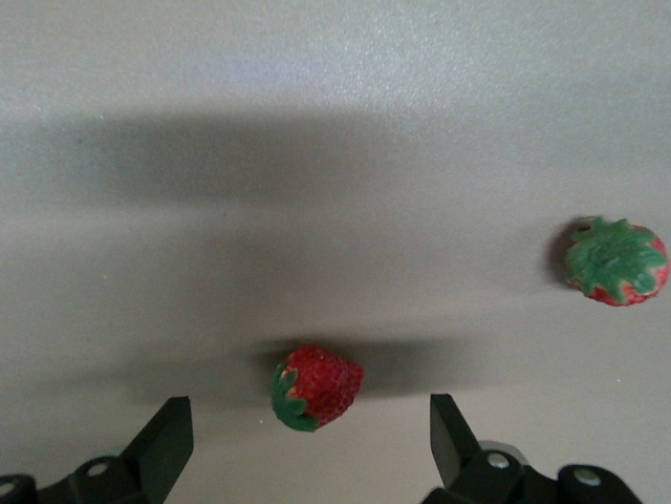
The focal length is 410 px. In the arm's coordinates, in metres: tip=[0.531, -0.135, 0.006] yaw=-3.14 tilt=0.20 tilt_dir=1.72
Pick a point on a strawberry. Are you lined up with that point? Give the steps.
Strawberry: at (318, 383)
Going straight down, the gripper lands at: (311, 401)
Offset right in the picture ≈ 0.003 m
Offset up in the picture ≈ 0.017 m
Picture right, in the arm's axes = (cos(yaw), sin(yaw)) = (cos(-3.14), sin(-3.14)) = (-1.000, -0.002)
Picture up, in the arm's axes = (-sin(yaw), cos(yaw)) = (0.002, -1.000)
Move = offset right × picture right + offset up × picture up = 0.003 × (-1.000, -0.002) + 0.017 × (0.002, -1.000) = (-0.003, -0.017) m
Target = tip + move = (0.531, -0.135) + (-0.003, -0.017) = (0.528, -0.152) m
Length of the move = √((-0.003)² + (-0.017)²) = 0.017 m
Lined up (within 0.02 m)? 0.017 < 0.02, so yes
